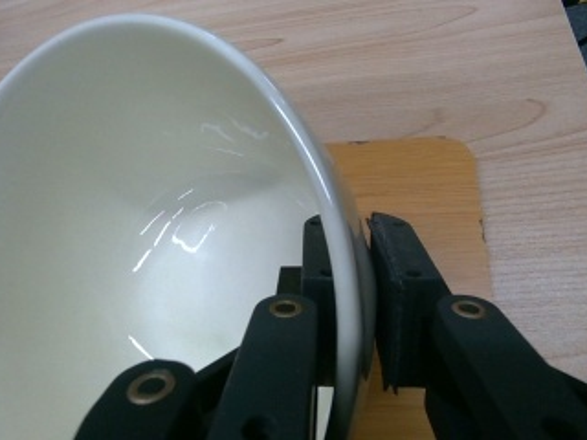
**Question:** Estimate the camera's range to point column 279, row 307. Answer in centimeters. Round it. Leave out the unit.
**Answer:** 7

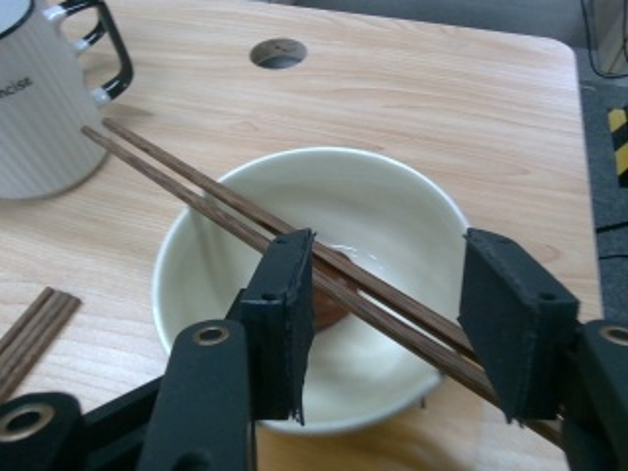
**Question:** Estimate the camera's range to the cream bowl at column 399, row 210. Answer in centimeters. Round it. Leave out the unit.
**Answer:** 19

